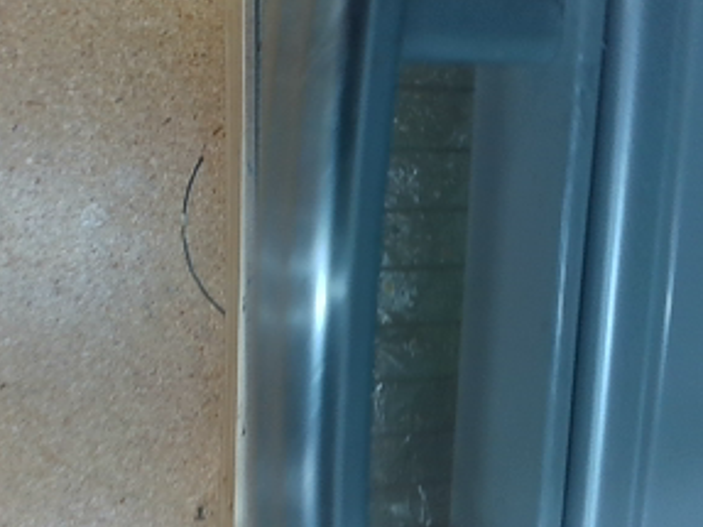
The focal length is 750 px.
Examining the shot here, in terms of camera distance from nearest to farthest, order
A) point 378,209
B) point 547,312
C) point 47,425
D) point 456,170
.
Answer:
point 378,209 → point 547,312 → point 456,170 → point 47,425

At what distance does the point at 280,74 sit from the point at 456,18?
26mm

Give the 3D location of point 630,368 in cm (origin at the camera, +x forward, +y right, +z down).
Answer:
(12.5, 4.6, 1.7)

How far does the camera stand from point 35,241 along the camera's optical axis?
12.99 inches

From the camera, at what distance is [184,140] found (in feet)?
1.108

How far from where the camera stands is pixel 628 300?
0.404 feet

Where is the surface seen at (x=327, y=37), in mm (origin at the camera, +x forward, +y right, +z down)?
(95, -3, -29)

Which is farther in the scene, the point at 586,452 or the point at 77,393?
the point at 77,393

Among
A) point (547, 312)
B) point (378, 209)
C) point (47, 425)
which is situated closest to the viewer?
point (378, 209)

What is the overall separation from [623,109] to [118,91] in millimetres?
258

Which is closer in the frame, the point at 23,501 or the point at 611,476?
the point at 611,476

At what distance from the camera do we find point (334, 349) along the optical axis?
0.100 m

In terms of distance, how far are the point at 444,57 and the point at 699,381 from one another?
0.070 metres

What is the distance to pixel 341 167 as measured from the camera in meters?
0.097

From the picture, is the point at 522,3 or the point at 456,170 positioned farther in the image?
the point at 456,170

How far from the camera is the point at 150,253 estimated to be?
34.4 cm

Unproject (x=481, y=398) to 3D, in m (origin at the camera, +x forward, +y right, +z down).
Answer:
(0.139, 0.024, 0.025)

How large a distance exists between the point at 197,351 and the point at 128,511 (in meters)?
0.085

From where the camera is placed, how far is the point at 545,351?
0.126 meters

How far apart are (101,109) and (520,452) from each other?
0.258 meters

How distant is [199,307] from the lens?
35.5 cm

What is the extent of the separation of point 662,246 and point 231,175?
23.7 cm

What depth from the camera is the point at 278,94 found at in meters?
0.102
